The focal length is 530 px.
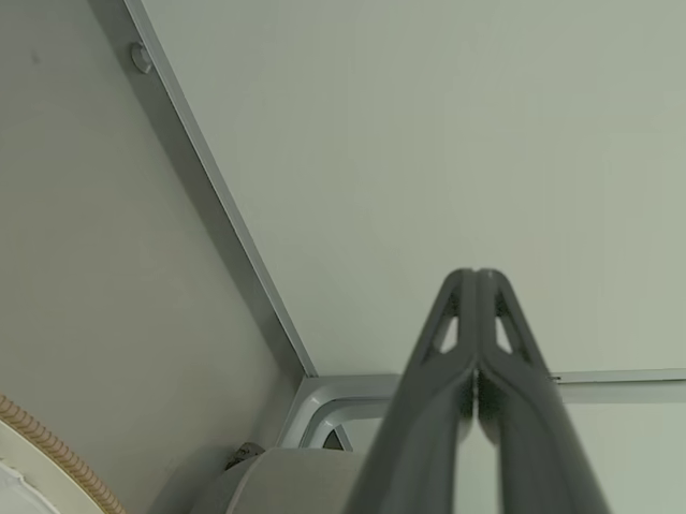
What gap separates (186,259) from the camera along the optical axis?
75.3 cm

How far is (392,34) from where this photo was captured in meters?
0.592

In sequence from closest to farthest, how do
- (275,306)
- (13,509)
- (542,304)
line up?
(13,509)
(542,304)
(275,306)

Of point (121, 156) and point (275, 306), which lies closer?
point (121, 156)

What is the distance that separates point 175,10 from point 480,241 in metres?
0.455

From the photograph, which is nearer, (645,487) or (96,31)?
(96,31)

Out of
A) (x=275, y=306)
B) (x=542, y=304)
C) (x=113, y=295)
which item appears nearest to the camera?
(x=113, y=295)

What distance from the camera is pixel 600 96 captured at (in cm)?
55.1

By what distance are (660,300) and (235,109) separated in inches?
24.79

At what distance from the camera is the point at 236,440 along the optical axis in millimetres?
804

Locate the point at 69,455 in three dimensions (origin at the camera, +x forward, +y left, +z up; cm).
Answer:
(43.4, 20.6, -15.2)

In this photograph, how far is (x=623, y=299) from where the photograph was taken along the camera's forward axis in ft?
2.268

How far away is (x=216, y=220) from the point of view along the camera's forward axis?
0.818 metres

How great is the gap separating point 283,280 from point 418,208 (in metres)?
0.258

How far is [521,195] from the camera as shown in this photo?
25.63 inches

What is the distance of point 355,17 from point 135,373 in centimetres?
47.3

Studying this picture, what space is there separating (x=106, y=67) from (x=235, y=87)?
0.455 ft

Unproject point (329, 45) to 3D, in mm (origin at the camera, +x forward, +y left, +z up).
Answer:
(622, 13, 238)

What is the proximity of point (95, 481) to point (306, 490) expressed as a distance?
266 mm

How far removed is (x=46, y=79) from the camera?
0.601m

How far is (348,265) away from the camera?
2.614ft

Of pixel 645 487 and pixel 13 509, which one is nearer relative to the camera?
pixel 13 509

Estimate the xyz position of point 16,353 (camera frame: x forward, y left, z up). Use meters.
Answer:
(0.537, 0.295, -0.090)
